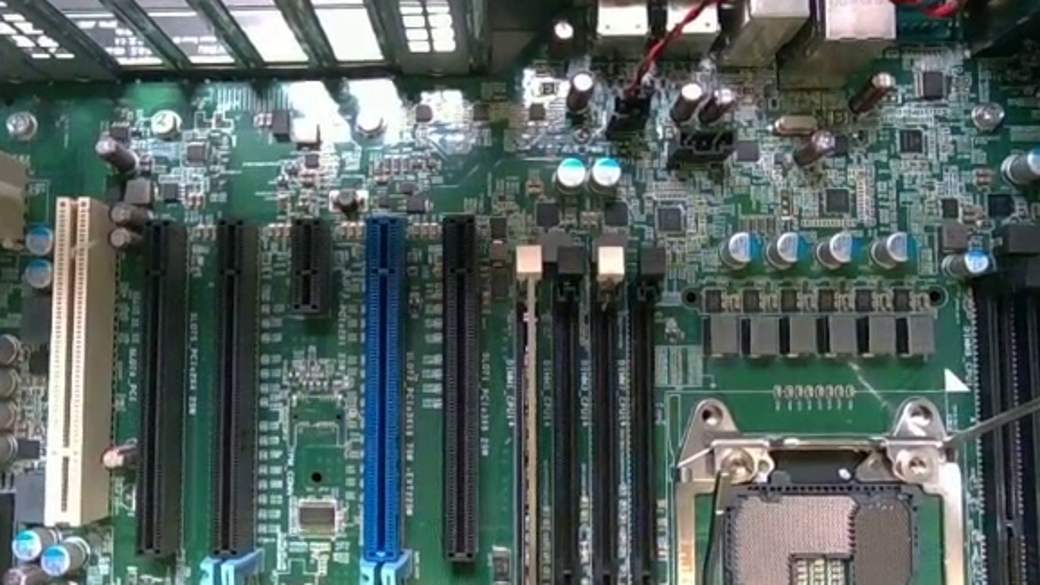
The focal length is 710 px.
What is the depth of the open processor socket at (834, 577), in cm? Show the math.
Real size ≈ 7.7 cm
Edges: (677, 577), (967, 577)
Size in the image = 967 − 677 = 290 px
Distance from the camera = focal length × real size / size in the image = 710 × 7.7 / 290 = 18.9 cm
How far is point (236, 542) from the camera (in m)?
0.185
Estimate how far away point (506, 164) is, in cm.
19.8
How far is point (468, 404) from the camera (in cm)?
18.9
